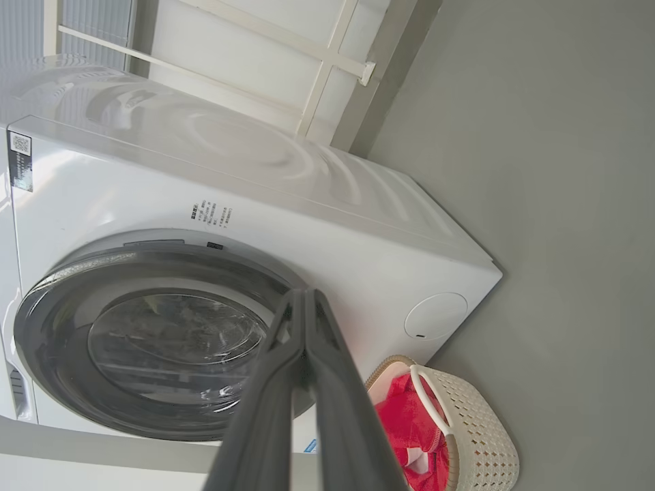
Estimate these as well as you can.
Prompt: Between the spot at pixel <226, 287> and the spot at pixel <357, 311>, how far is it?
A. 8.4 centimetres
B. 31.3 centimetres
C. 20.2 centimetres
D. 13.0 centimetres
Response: C. 20.2 centimetres

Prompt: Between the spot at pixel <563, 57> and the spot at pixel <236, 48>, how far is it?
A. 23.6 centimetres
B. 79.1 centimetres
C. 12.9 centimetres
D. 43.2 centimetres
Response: B. 79.1 centimetres

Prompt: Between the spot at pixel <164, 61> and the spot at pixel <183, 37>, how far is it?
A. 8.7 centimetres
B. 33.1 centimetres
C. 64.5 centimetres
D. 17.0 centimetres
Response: A. 8.7 centimetres

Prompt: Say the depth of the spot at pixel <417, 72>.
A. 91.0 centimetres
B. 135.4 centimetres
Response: A. 91.0 centimetres

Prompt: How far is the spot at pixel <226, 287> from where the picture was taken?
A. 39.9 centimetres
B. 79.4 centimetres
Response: A. 39.9 centimetres

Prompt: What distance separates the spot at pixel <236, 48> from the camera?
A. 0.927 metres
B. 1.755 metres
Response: A. 0.927 metres

